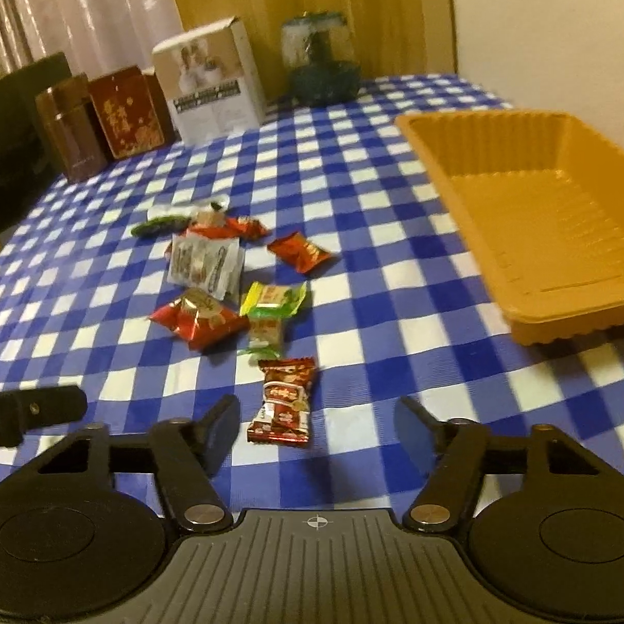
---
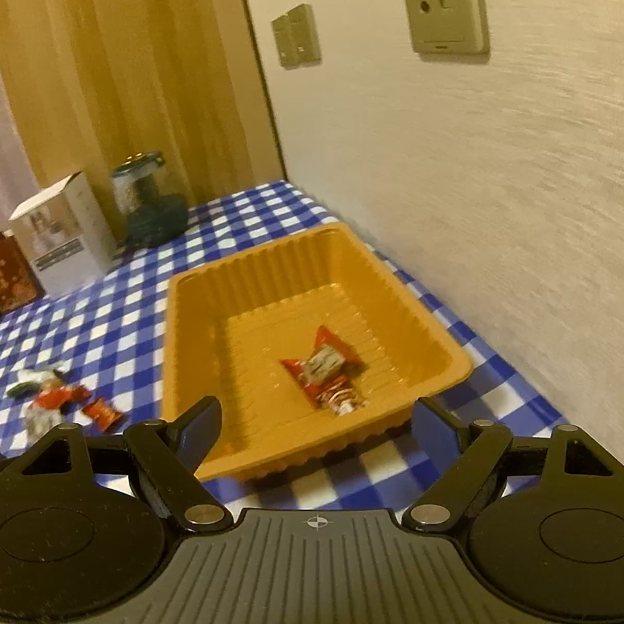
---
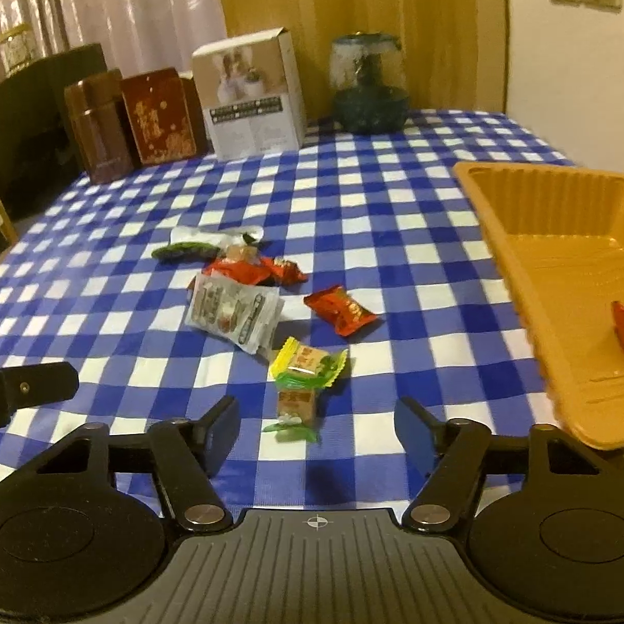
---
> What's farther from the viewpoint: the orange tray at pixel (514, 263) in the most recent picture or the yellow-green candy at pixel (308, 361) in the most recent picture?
the yellow-green candy
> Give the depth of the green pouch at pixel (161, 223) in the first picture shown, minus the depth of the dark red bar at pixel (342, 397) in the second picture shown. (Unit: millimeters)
81mm
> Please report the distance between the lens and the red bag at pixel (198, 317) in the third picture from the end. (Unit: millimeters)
246mm
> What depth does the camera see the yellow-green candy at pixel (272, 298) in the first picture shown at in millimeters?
269mm
